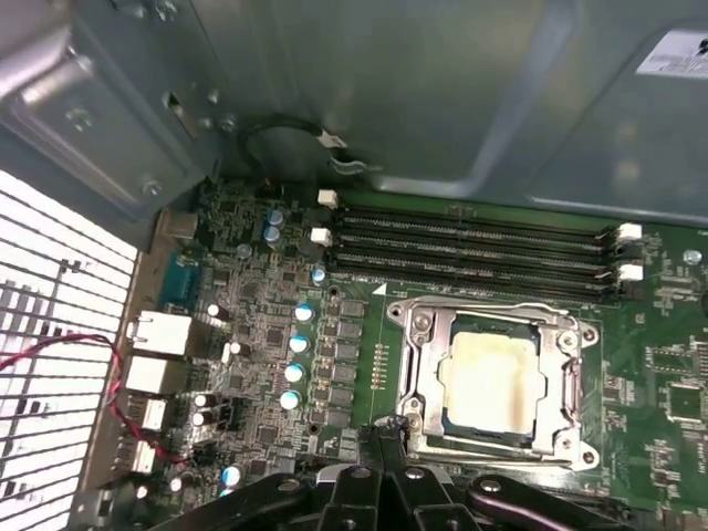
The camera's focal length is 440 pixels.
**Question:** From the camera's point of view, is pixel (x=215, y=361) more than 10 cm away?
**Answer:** Yes.

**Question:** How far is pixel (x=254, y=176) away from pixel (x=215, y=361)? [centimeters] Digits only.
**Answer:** 9.8

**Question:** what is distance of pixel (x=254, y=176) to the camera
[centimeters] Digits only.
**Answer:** 23.4

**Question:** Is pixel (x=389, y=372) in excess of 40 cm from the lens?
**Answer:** No.

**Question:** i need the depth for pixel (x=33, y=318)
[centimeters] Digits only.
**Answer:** 13.9

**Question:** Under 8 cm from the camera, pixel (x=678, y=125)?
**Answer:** No.

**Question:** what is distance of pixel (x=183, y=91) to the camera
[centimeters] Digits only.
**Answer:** 15.7

